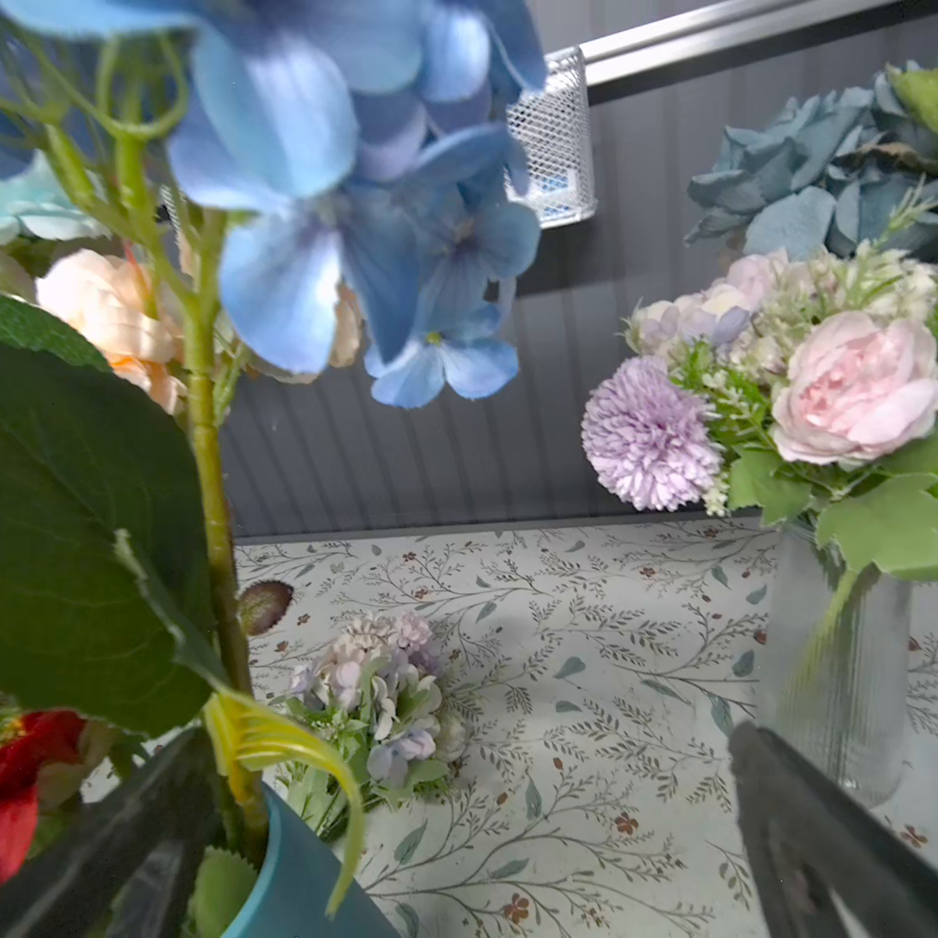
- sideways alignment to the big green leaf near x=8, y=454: left 0.104 m
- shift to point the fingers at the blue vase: left 0.067 m, down 0.130 m
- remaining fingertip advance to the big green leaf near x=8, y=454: 0.045 m
